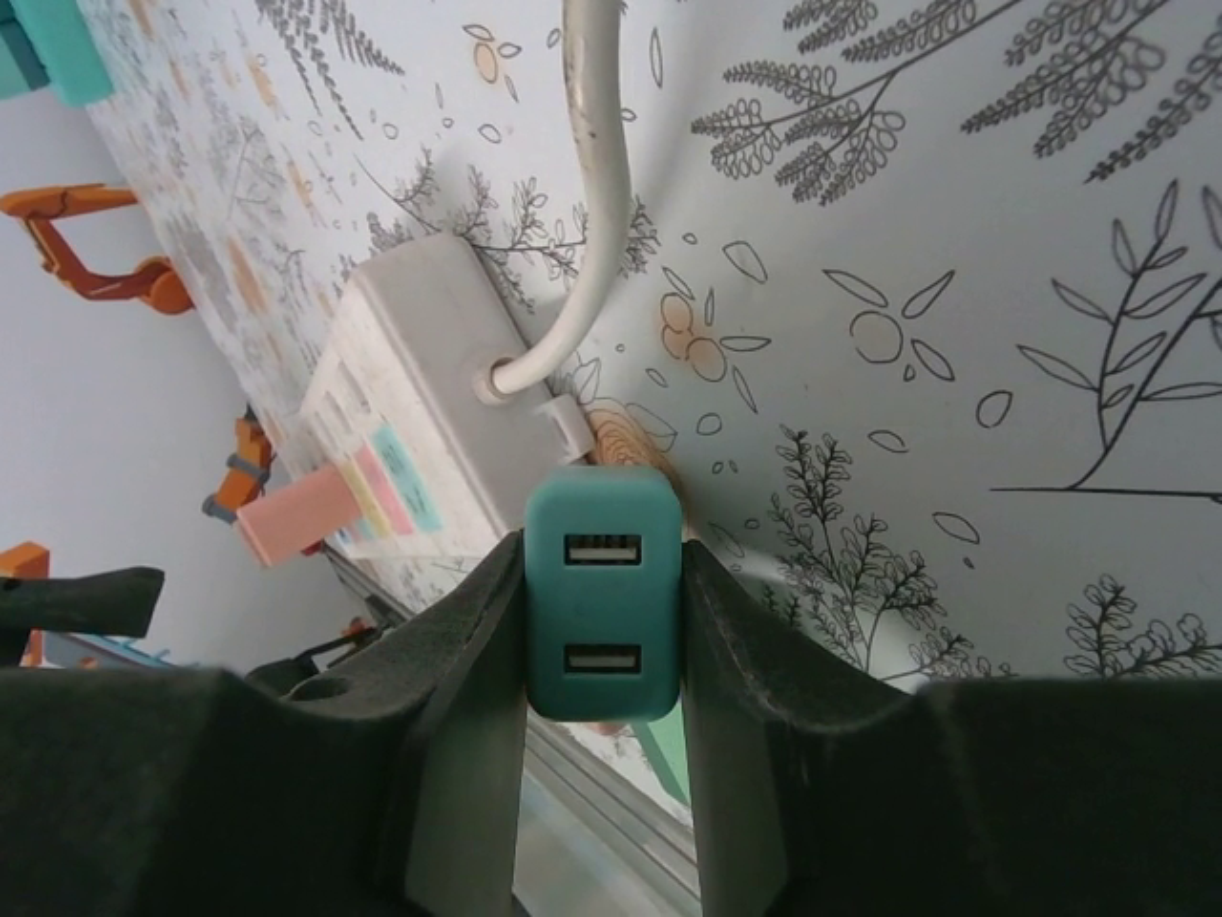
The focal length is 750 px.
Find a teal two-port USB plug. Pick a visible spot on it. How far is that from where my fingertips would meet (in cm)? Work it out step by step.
Where the fingertips would meet: pixel (605, 552), depth: about 14.9 cm
Teal two-port USB plug: pixel (602, 621), depth: about 12.1 cm
Ahead = object depth - fingertip depth = 12.1 - 14.9 = -2.8 cm
Right of the fingertips: about 0.0 cm
Down from the fingertips: about 0.8 cm
Distance = sqrt(ahead^2 + right^2 + down^2) = sqrt((-2.8)^2 + 0.0^2 + 0.8^2) = 2.9 cm
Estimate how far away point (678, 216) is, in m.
0.12
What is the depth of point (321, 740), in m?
0.04
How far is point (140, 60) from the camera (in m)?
0.40
